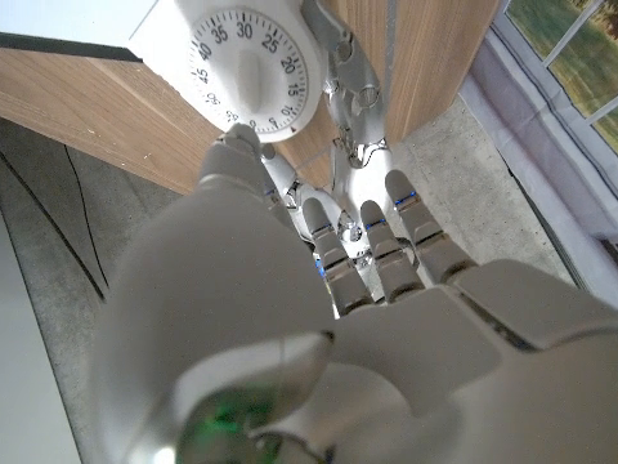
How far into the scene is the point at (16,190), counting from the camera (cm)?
The range from the camera to the point at (16,190) is 125.0 cm.
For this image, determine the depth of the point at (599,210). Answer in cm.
The distance from the camera to the point at (599,210) is 55.3 cm.
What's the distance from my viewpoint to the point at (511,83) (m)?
From the viewpoint of this photo, the point at (511,83) is 0.620 m away.
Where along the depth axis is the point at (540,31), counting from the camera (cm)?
Along the camera's viewing axis, the point at (540,31) is 50.3 cm out.
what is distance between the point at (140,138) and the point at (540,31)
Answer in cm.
The distance separating the point at (140,138) and the point at (540,31) is roughly 70.3 cm.
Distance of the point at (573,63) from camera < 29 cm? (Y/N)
N.
